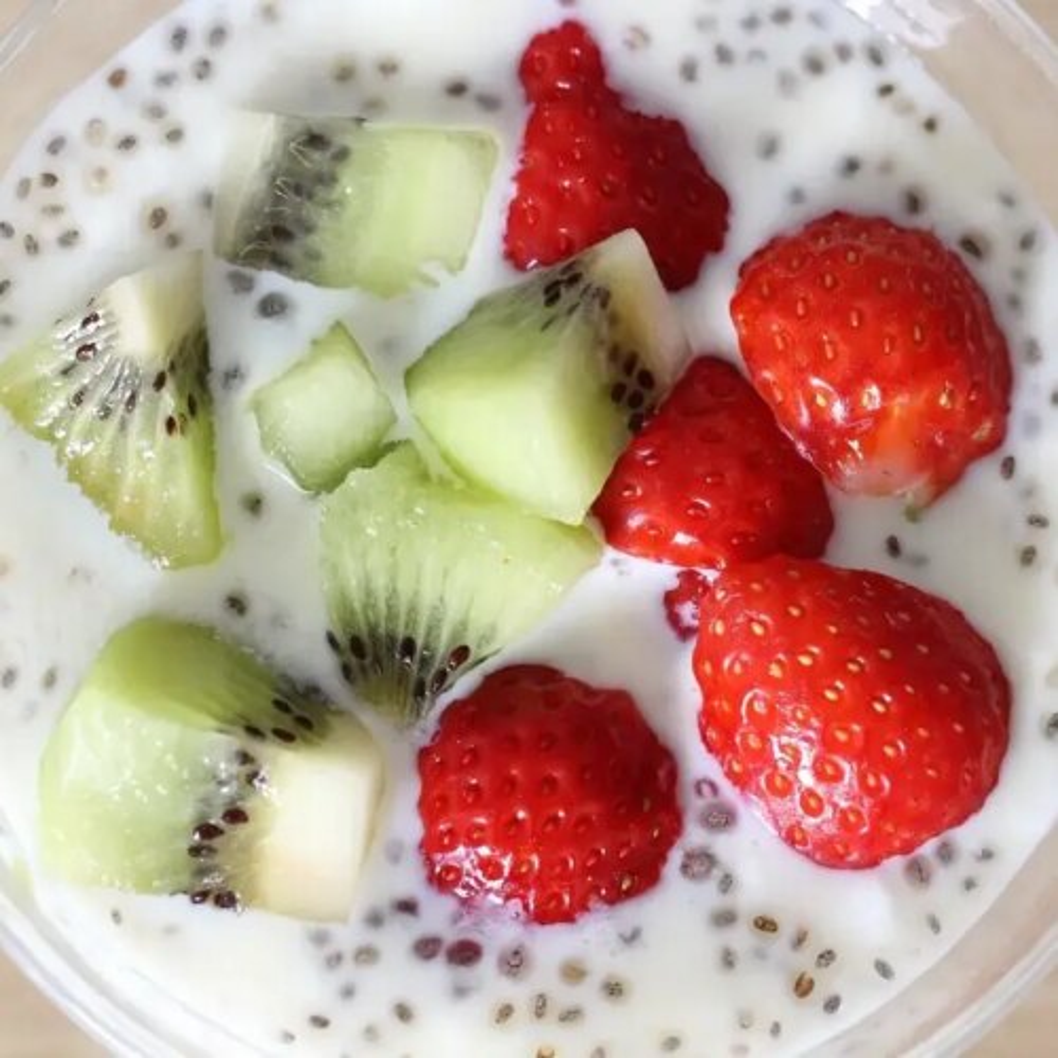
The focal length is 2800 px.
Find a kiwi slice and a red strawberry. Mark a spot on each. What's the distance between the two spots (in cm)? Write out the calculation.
Kiwi slice: pixel (208, 779), depth ≈ 22.8 cm
Red strawberry: pixel (849, 707), depth ≈ 22.1 cm
Gap across the image ≈ 5.2 cm
Depth gap = 22.8 − 22.1 = 0.7 cm
Straight-line distance = √(gap across the image² + depth gap²) = √(5.2² + 0.7²) = 5.2 cm
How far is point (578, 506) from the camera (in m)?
0.226
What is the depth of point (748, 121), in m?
0.240
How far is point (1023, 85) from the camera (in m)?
0.246
